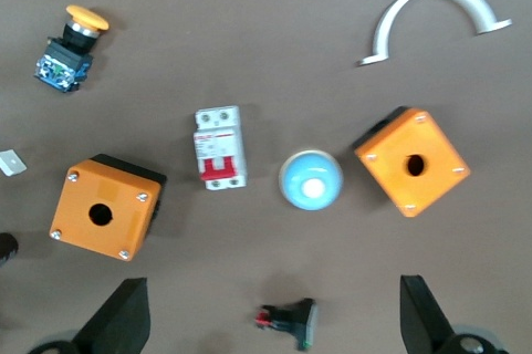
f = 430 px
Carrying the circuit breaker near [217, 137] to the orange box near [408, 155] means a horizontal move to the right in the frame.
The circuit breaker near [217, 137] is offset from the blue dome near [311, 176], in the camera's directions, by 0.085 m left, 0.038 m up and 0.036 m back.
